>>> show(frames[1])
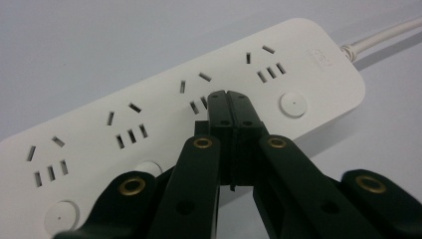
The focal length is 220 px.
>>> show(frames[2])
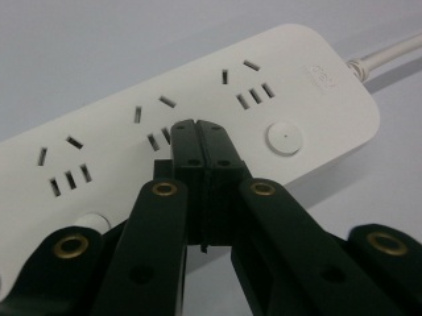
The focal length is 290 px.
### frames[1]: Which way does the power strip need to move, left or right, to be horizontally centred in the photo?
left

